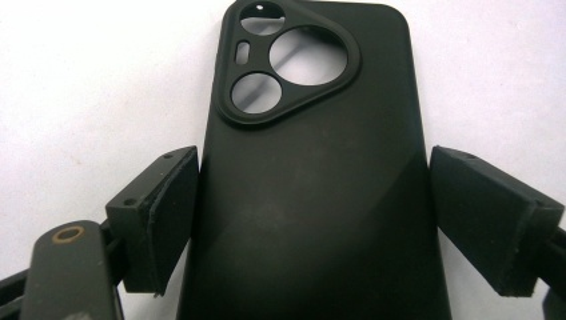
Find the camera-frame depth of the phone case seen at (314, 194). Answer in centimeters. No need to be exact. 8
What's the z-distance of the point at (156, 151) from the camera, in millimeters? 110
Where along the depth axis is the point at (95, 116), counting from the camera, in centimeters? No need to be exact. 12
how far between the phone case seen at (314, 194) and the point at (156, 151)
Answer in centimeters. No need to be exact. 6
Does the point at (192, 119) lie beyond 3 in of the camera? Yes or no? yes
